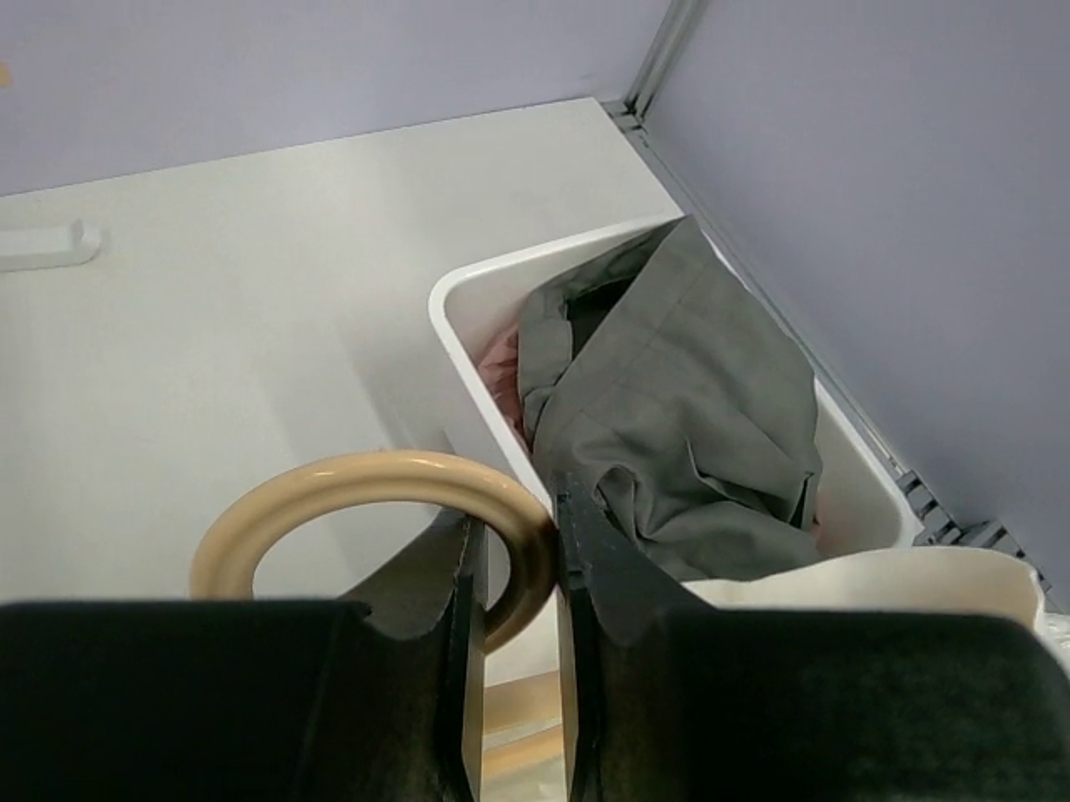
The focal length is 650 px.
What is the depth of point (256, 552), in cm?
10.7
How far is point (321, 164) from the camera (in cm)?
71.7
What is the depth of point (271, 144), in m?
0.699
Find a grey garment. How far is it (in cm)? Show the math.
Location: (681, 413)
Opposite edges: (533, 445), (812, 375)
Size in pixels = √((812 − 533)² + (445 − 375)²) = 288 px
Physical size ≈ 21.6 cm
Distance = focal length × physical size ÷ size in pixels = 650 × 21.6 ÷ 288 = 48.8 cm
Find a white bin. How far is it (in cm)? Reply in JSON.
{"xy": [477, 299], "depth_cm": 50.4}
